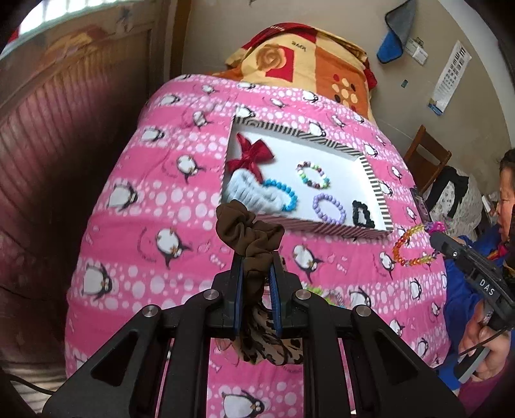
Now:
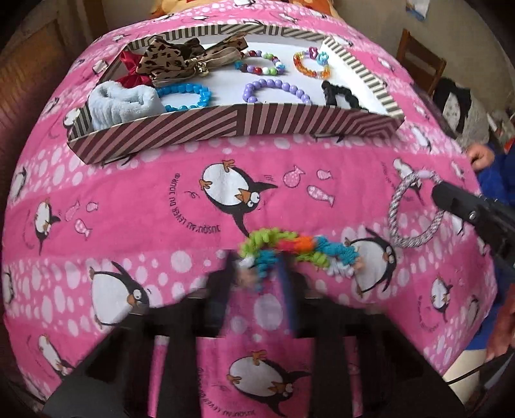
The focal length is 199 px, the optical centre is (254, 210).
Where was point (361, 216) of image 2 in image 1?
[357, 281]
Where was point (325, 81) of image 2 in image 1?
[355, 200]
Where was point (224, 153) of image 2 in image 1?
[303, 239]
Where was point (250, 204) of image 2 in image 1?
[312, 268]
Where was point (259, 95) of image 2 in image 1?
[320, 204]
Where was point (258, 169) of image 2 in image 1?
[317, 252]
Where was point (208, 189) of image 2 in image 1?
[295, 257]
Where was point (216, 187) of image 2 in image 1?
[299, 257]
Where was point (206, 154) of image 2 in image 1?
[294, 238]
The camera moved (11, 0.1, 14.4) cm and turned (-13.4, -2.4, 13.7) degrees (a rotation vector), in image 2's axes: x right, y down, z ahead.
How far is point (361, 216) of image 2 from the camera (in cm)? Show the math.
In image 1: (357, 281)
Lens distortion: too large to triangulate
Estimated depth ≈ 14.2 cm
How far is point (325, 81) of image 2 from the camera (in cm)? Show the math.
In image 1: (355, 200)
Lens distortion: too large to triangulate
Estimated depth ≈ 17.4 cm
